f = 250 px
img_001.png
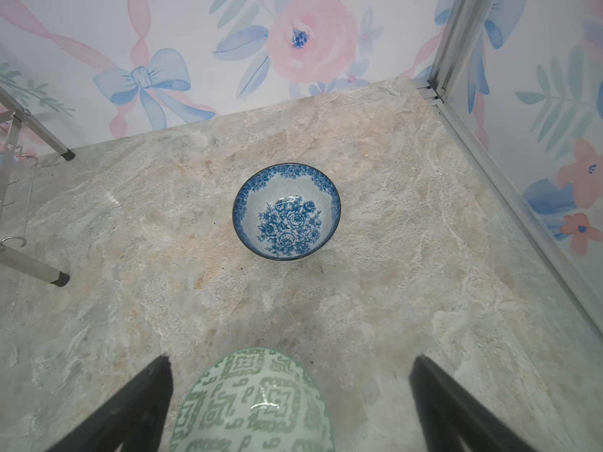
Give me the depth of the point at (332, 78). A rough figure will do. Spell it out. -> eighteen inches
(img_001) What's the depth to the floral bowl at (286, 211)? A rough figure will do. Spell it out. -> thirteen inches
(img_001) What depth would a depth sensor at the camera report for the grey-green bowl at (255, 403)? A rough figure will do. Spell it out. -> nine inches
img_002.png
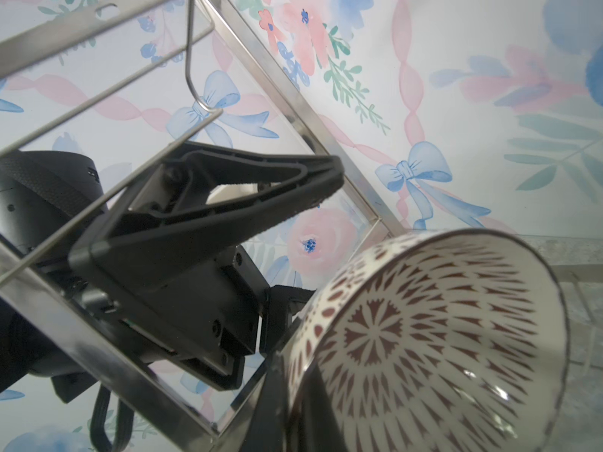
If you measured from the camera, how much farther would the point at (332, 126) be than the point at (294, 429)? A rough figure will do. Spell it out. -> fifteen inches
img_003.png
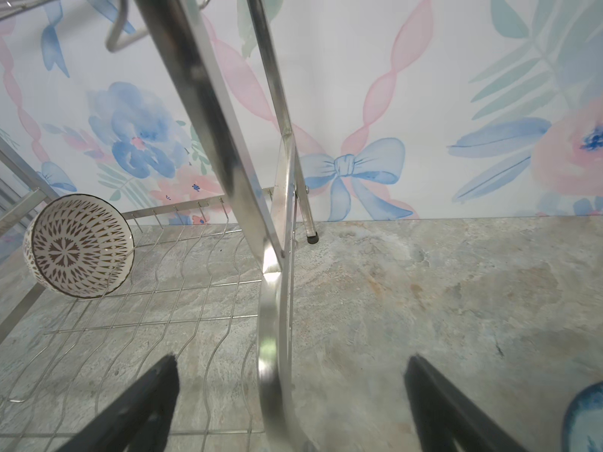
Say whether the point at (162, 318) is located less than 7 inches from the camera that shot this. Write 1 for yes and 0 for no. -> 0
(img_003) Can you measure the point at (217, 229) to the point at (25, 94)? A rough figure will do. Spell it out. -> thirteen inches
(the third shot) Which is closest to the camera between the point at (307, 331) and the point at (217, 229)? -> the point at (307, 331)
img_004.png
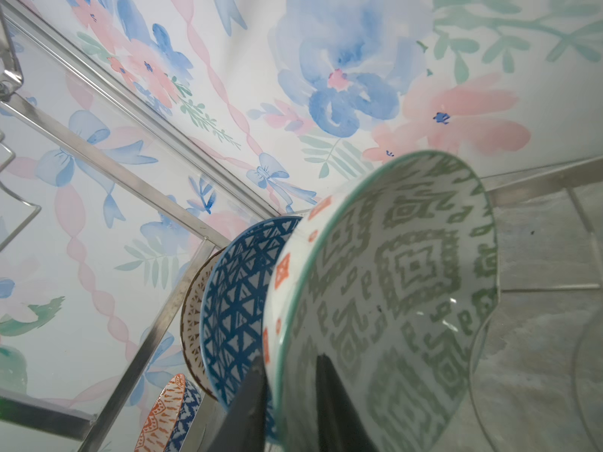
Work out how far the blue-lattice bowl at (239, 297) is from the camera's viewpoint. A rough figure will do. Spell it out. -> five inches
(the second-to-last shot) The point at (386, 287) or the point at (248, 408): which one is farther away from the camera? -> the point at (386, 287)
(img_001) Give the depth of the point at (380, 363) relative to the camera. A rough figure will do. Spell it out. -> ten inches
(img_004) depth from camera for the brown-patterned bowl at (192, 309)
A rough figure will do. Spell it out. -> seven inches
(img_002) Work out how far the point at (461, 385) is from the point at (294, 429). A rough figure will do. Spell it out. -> four inches
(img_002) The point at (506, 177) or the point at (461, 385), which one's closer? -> the point at (461, 385)
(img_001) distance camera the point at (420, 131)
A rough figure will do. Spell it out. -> fifteen inches
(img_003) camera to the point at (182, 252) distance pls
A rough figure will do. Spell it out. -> fifteen inches
